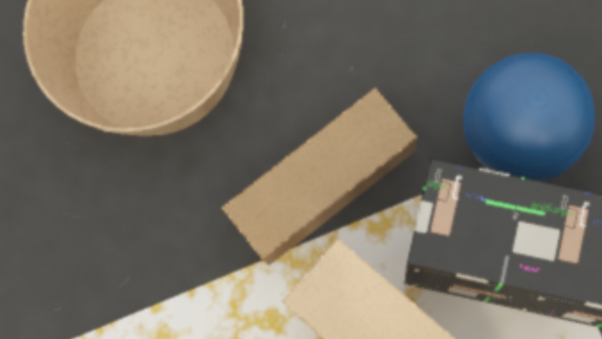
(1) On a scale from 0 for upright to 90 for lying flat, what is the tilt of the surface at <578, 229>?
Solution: roughly 90 degrees
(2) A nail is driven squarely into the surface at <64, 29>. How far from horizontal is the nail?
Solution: roughly 15 degrees
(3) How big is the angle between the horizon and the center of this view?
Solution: roughly 75 degrees
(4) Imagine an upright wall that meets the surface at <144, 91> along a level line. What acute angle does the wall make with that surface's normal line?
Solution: roughly 0 degrees
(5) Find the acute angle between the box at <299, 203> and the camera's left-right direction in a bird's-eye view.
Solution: roughly 38 degrees
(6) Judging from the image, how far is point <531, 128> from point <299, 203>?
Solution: roughly 11.5 cm
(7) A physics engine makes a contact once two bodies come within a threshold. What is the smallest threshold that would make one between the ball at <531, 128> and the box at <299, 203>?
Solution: roughly 2.2 cm
